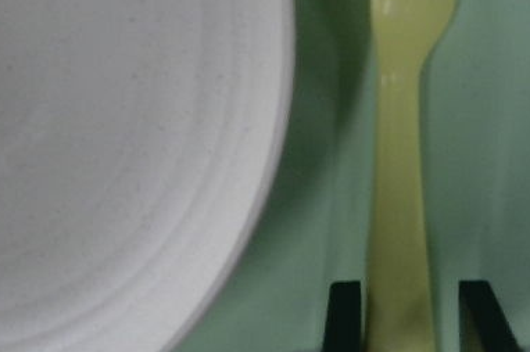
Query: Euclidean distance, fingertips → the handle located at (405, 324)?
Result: about 0.2 cm
